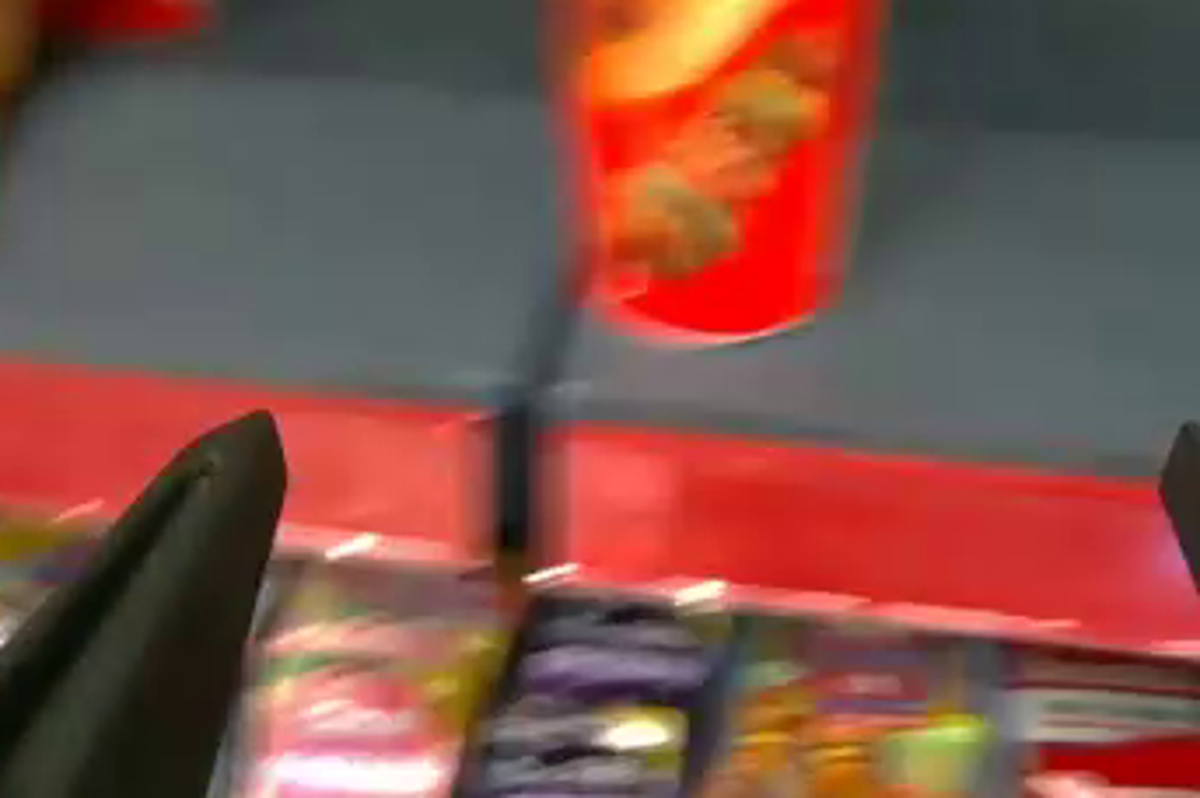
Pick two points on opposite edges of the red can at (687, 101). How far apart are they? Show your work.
Actual span ≈ 6.9 cm
Opposite edges: (561, 101), (872, 101)
Apparent span = 872 − 561 = 311 px
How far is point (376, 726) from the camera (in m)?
0.635
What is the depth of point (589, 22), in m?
0.238
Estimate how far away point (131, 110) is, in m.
0.362
